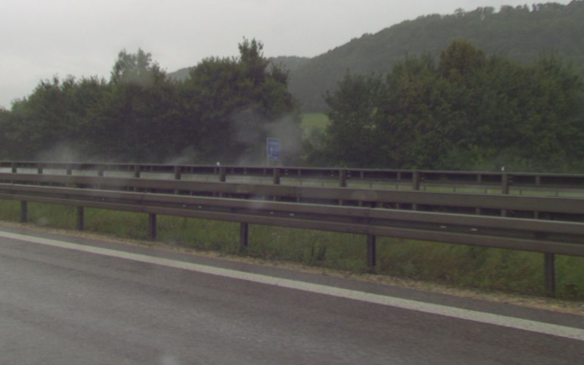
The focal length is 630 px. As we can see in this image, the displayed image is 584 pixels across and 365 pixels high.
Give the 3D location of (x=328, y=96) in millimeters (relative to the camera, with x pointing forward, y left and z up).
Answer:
(53521, -2990, 7076)

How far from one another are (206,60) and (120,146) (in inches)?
474

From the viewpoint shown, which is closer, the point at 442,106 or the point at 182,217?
the point at 182,217

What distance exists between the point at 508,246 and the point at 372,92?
4731 centimetres

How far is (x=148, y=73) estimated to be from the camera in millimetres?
66714

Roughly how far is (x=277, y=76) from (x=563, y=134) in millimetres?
24434

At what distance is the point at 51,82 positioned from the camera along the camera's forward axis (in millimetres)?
68424

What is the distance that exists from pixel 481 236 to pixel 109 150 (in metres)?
60.7

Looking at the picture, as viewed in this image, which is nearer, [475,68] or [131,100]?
[475,68]

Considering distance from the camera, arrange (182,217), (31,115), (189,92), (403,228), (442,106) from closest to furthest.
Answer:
(403,228) → (182,217) → (442,106) → (189,92) → (31,115)

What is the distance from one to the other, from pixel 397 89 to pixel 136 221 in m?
45.9

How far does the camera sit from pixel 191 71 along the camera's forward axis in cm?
6001

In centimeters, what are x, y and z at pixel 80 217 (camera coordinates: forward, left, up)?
(1246, 431, -69)

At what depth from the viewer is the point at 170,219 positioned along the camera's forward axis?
35.7ft

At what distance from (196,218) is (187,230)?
1.59 metres

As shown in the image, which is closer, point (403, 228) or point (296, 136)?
point (403, 228)

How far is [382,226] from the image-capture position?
733 centimetres

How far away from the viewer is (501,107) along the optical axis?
51.9m

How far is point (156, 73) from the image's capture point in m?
65.8

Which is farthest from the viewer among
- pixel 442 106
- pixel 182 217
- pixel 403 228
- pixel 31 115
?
pixel 31 115

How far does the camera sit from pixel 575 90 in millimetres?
54834

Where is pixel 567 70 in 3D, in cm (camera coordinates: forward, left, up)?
(5610, -2340, 940)

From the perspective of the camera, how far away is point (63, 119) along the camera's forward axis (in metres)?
64.5
